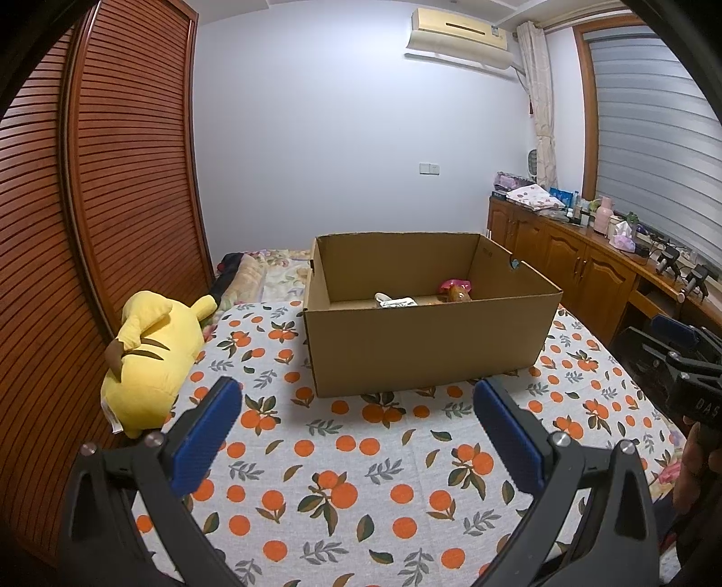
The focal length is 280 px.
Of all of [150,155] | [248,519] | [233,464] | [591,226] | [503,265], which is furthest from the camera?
[591,226]

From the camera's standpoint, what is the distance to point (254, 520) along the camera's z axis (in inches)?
6.80

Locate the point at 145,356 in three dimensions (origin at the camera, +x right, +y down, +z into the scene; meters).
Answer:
(-0.425, 0.112, 0.423)

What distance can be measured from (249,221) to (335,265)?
1.912 metres

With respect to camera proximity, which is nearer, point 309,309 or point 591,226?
point 309,309

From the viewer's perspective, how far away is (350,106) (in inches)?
67.60

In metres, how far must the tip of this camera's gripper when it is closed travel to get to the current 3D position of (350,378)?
0.174

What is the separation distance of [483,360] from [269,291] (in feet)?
3.143

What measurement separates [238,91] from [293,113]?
494mm

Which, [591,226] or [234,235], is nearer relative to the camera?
[591,226]

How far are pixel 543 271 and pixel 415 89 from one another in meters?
1.661

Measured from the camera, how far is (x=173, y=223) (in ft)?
2.963

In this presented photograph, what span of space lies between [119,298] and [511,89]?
2955mm

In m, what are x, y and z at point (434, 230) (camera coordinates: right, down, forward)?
(0.658, -0.603, 2.295)

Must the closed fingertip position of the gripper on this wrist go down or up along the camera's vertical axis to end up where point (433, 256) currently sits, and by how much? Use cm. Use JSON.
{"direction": "up", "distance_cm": 11.3}

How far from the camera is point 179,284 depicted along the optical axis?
95.2 centimetres

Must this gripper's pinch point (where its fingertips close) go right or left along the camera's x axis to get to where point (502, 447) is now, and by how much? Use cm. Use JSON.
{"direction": "right", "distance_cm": 5.1}

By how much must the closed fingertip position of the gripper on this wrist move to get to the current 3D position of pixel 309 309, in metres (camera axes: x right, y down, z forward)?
(-0.047, -0.026, 0.135)

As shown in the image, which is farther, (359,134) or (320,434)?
(359,134)

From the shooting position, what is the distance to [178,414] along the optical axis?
0.870 feet

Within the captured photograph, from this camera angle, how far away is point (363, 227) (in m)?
2.227

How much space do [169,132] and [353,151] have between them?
1.424 m

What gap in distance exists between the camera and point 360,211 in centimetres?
215.5

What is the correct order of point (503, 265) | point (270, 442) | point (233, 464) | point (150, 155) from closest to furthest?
point (233, 464) → point (270, 442) → point (503, 265) → point (150, 155)

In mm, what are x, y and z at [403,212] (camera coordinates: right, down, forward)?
(369, -716, 2196)

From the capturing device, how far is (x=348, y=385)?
303 millimetres

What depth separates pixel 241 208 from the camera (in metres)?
2.022
